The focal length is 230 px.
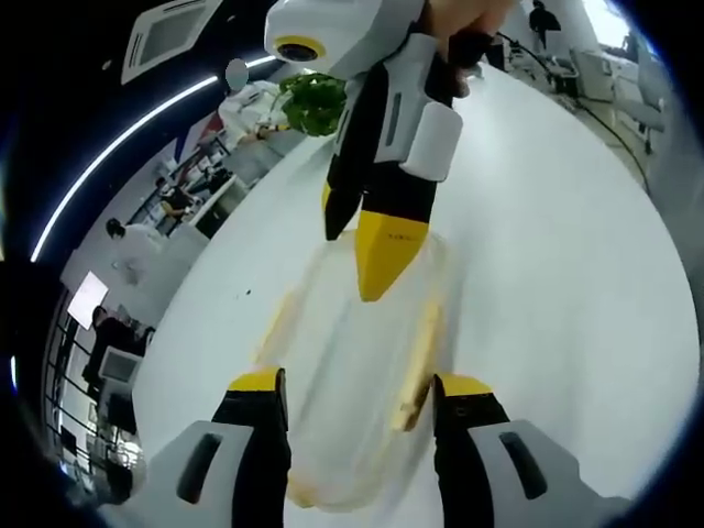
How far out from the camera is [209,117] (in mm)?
3720

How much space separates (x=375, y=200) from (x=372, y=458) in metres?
0.17

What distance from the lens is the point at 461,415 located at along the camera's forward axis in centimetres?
6.4

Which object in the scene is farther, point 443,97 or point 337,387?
point 337,387

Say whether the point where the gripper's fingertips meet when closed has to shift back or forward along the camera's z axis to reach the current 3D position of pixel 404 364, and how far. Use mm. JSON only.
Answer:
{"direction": "forward", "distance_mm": 37}

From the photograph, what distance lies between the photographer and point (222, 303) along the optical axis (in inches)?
15.60

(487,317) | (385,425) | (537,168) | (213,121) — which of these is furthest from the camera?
(213,121)

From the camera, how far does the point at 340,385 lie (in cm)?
17.2

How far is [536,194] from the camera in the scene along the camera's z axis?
0.20 m

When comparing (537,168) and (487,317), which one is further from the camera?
(537,168)

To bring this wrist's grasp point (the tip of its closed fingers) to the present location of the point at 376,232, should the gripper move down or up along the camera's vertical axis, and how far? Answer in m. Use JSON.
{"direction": "up", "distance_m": 0.063}

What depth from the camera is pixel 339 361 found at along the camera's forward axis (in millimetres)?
194

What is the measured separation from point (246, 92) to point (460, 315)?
5.421 feet

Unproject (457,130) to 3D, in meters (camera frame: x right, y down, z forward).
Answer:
(0.038, -0.052, 0.075)

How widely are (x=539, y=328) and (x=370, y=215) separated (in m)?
0.15

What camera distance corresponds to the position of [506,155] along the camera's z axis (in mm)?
262

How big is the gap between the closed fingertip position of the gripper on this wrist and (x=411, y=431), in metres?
0.08

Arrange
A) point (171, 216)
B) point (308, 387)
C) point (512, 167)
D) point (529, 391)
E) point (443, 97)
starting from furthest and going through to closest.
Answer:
point (171, 216) → point (512, 167) → point (308, 387) → point (529, 391) → point (443, 97)

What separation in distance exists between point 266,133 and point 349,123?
4.139ft

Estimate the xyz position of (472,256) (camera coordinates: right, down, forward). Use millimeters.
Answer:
(105, -6, 198)

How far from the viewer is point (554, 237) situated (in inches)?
6.25

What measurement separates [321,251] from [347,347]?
0.523 feet

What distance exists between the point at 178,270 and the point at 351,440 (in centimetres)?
92.8

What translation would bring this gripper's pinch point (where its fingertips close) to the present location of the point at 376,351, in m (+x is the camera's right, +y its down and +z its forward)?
(0.017, 0.022, 0.059)

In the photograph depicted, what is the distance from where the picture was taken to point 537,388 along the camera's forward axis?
10.3 cm

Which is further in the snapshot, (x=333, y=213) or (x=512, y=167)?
(x=512, y=167)

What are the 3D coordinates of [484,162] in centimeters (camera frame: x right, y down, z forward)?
(17.9, -14.5, 27.6)
